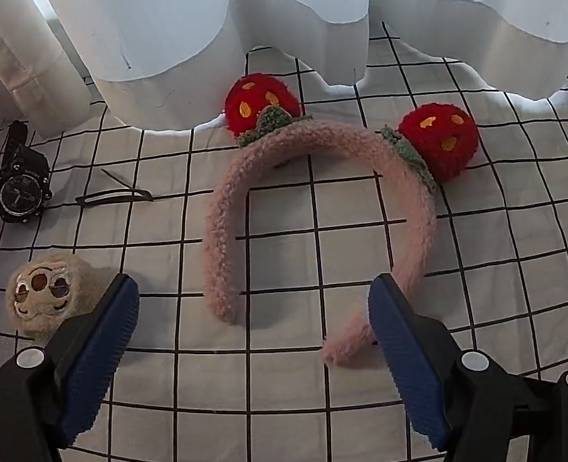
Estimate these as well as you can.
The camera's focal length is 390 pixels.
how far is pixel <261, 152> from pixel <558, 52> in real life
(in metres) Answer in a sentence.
A string stretched from pixel <558, 52> to pixel <261, 152> would measure 0.256 m.

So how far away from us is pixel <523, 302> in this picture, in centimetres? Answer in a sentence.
The distance from the camera to pixel <523, 302> is 21.8 cm.

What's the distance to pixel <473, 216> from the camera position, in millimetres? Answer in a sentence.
From the lens, pixel <473, 216> is about 247 mm away.

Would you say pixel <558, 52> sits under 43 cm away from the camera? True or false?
True

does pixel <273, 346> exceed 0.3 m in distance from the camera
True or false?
False

